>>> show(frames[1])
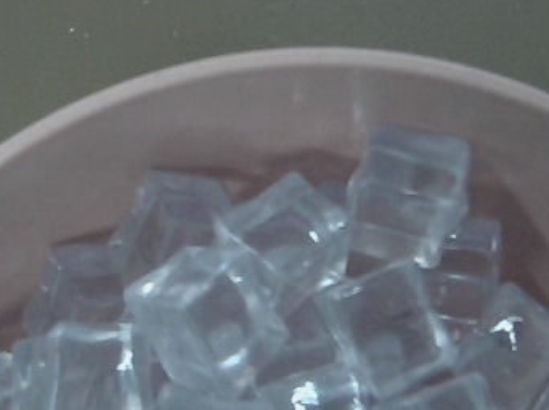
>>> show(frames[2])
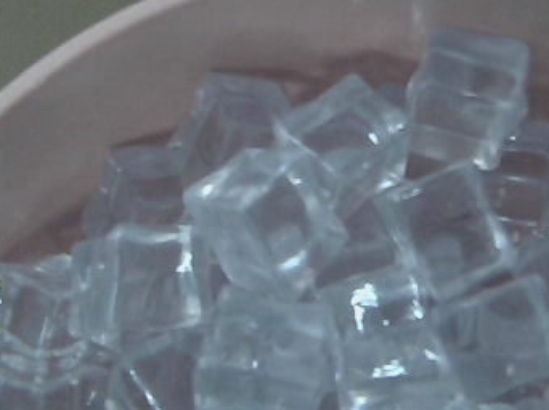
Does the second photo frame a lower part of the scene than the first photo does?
yes
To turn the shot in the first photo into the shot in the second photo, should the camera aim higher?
no
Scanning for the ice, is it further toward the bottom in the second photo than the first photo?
no
